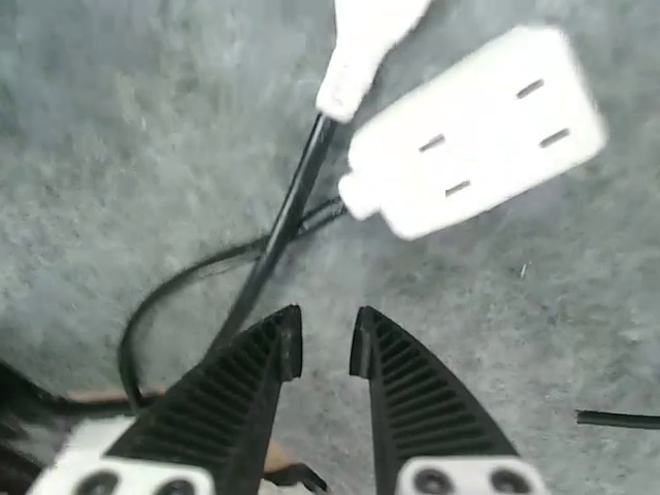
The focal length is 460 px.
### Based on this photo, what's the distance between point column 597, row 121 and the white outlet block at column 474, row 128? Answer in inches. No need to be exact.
Approximately 1 inch.

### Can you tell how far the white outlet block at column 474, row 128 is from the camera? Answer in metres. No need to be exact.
0.10 metres, roughly.

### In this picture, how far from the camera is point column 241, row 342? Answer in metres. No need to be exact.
Maybe 0.11 metres.

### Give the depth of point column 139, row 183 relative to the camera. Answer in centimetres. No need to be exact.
Estimated at 13 centimetres.

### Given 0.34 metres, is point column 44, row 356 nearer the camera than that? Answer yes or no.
yes

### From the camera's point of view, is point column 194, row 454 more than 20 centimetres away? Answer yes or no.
no

